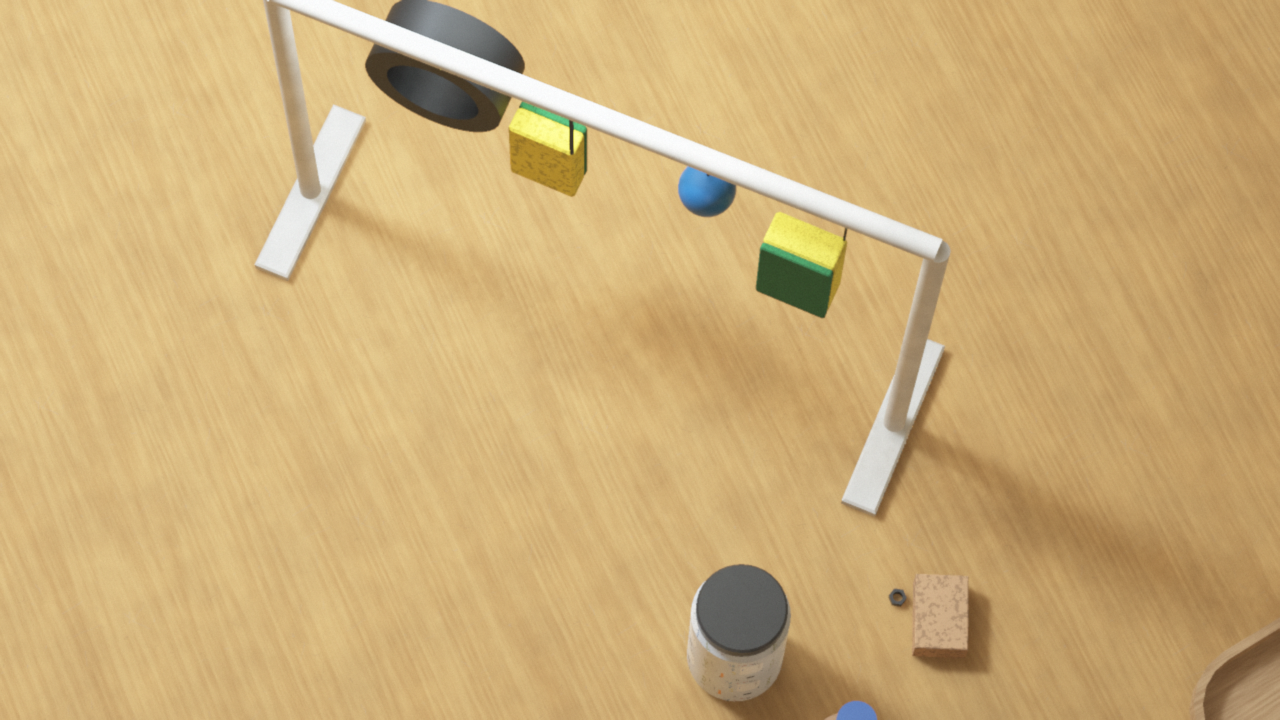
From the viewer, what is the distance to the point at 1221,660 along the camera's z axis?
2860 millimetres

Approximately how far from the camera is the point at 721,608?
2742 millimetres

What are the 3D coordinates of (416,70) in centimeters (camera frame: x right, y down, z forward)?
(-17.2, -22.3, 273.1)

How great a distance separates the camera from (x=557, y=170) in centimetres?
272.9

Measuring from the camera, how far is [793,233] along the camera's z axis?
2.630 meters

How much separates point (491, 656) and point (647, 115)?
0.497m

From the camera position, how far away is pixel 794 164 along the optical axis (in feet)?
9.930

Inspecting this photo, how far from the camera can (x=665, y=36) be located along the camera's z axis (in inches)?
120.71

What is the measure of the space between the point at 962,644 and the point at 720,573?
0.232 meters

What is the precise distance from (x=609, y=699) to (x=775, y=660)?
15.6cm

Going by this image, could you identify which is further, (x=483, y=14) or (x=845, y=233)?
(x=483, y=14)

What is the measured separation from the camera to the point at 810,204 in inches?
101.56

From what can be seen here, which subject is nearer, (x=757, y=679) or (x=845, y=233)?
(x=845, y=233)

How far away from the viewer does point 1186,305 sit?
9.804ft

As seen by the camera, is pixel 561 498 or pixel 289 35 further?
pixel 561 498

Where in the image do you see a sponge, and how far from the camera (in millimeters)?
(800, 265), 2623 millimeters

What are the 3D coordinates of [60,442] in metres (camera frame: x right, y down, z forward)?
(-0.480, 0.068, 2.931)

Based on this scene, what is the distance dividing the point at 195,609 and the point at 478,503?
247mm
